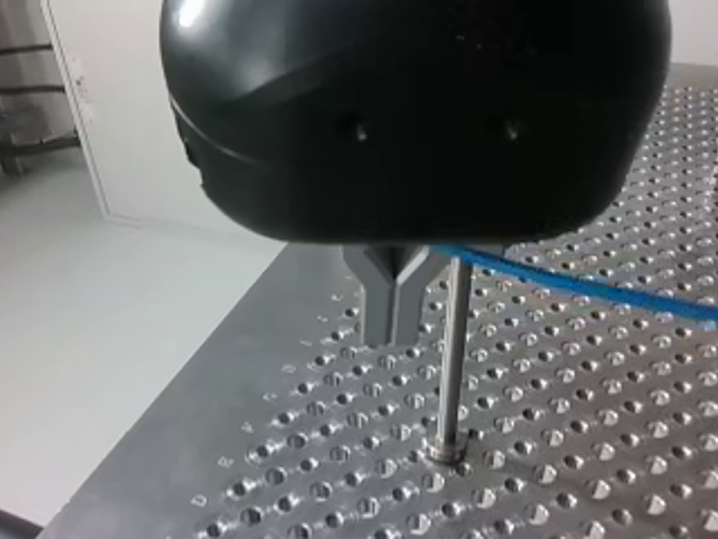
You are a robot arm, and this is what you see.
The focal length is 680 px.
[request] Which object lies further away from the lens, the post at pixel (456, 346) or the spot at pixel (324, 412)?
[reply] spot at pixel (324, 412)
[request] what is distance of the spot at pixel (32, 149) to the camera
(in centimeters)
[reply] 193.2
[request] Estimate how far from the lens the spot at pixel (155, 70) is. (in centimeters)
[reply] 145.4
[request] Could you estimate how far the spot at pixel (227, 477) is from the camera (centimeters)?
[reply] 27.5
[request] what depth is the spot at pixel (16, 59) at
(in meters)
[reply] 1.837
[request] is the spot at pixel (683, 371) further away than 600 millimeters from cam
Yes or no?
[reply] No
